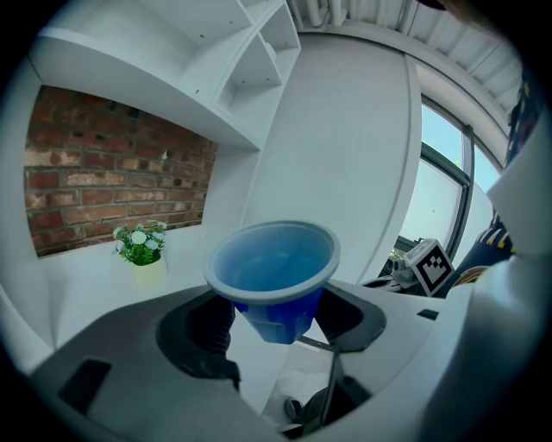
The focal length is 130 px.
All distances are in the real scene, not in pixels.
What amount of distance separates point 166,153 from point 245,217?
63.5cm

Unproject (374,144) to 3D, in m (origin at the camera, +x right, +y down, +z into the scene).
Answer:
(0.605, -0.456, 0.614)

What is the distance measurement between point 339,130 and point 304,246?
902mm

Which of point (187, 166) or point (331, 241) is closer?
point (331, 241)

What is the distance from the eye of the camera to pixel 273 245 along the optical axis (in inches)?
3.44

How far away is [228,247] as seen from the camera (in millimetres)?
76

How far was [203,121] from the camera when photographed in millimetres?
303

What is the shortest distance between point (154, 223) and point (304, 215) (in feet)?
2.458

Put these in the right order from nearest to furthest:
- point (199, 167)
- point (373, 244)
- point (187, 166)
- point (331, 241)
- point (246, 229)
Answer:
point (331, 241) → point (246, 229) → point (187, 166) → point (199, 167) → point (373, 244)

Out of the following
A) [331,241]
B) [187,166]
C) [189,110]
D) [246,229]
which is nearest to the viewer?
[331,241]

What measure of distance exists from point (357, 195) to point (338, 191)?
4.63 inches

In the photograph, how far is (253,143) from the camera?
441 mm

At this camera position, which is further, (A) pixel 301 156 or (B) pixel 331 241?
(A) pixel 301 156

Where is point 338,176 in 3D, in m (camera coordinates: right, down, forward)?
(0.378, -0.257, 0.714)

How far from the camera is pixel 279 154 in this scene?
0.810m

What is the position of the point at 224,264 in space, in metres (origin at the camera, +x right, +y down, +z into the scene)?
(-0.030, 0.027, 0.071)

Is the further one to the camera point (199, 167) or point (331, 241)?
point (199, 167)

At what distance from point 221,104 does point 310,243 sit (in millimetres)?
724

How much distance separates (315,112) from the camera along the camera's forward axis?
696 mm

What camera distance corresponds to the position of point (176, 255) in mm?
458

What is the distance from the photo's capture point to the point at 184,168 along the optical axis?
20.68 inches

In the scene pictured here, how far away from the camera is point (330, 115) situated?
66.8cm

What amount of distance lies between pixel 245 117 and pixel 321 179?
1.751 ft
